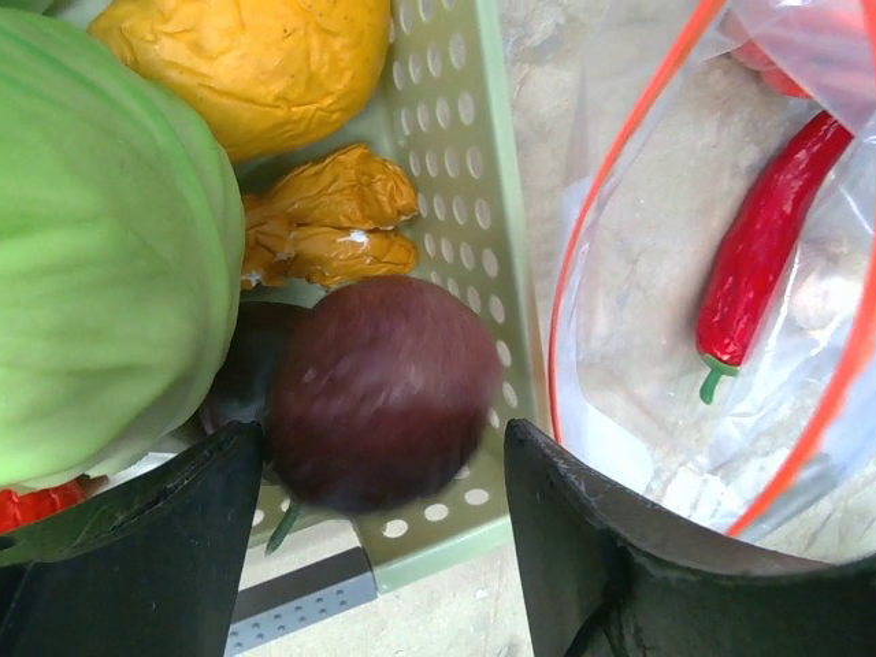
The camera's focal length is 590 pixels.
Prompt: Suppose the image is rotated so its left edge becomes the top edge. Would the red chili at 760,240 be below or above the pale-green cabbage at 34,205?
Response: below

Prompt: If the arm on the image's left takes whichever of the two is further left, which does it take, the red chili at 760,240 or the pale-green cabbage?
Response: the pale-green cabbage

